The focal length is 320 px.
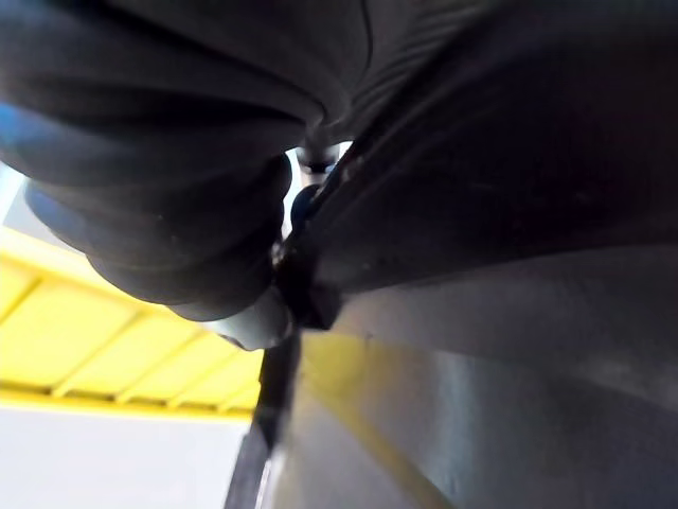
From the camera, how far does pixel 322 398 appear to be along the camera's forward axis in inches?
6.42

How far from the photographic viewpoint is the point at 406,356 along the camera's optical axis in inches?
3.16

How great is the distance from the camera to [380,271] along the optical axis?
0.084 metres

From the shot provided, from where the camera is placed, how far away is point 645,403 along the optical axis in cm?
4.8

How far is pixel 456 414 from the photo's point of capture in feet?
0.224

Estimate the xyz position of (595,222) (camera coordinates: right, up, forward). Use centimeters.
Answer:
(4.4, 0.7, 5.3)

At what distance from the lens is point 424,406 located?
0.075m

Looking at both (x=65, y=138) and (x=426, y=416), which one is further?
(x=426, y=416)

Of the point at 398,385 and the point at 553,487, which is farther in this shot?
the point at 398,385

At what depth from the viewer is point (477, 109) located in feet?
0.206

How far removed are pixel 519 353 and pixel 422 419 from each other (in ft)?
0.092

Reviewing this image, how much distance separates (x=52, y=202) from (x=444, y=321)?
83 millimetres

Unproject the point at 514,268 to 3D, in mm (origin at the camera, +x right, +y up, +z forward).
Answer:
(35, 0, 62)

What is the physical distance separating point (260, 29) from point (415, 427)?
0.278 feet

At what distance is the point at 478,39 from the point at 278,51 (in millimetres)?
38

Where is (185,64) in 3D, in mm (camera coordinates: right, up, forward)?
(-20, 28, 44)

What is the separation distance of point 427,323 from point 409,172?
0.116 ft

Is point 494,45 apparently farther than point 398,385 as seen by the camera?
No

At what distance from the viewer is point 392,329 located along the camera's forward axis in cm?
8.3

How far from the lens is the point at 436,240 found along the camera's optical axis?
0.237 feet
